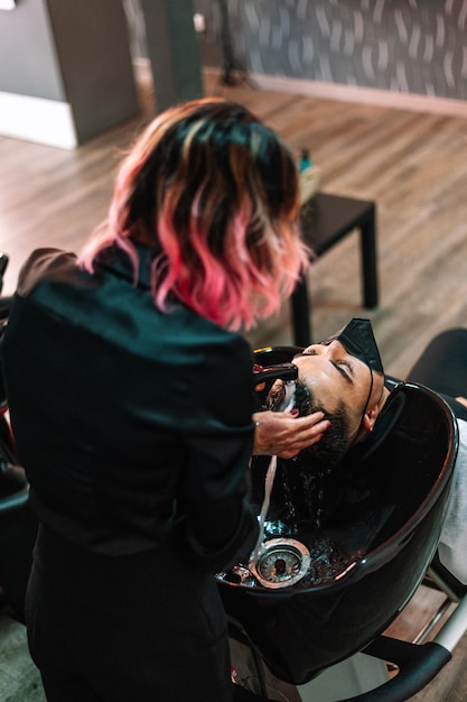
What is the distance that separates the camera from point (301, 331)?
290 centimetres

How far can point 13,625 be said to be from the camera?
2.07 metres

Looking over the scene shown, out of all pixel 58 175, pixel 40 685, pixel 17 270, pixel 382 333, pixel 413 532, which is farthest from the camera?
pixel 58 175

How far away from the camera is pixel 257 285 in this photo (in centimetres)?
97

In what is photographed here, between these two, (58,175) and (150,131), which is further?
(58,175)

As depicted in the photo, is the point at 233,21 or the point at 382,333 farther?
the point at 233,21

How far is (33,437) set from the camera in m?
1.06

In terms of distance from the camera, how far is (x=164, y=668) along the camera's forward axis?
117cm

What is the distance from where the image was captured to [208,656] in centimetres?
117

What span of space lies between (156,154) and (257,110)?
13.6 ft

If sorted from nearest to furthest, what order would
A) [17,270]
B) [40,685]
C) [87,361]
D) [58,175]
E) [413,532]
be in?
[87,361] < [413,532] < [40,685] < [17,270] < [58,175]

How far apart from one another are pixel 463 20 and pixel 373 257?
180cm

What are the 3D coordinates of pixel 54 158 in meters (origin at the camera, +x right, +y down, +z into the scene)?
(-0.94, -1.01, 4.66)

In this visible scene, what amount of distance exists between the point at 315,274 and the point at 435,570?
2.04 meters

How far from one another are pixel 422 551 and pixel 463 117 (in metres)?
3.72

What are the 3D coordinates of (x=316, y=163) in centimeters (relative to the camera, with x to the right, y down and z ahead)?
(40, -90, 427)

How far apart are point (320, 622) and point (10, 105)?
14.2 feet

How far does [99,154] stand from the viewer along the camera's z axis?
466cm

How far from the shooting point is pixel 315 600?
45.1 inches

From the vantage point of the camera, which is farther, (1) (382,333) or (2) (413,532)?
(1) (382,333)

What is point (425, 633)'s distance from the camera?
159 cm

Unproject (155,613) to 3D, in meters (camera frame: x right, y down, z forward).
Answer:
(-0.10, 0.33, 1.13)

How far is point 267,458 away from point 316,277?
2.03 meters
